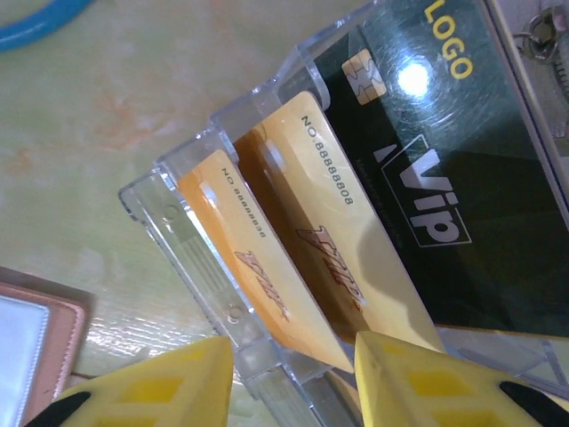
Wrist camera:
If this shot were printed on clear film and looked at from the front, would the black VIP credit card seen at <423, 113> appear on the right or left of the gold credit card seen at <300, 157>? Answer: right
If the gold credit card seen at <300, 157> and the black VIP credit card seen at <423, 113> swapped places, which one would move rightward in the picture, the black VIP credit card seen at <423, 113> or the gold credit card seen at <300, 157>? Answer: the gold credit card
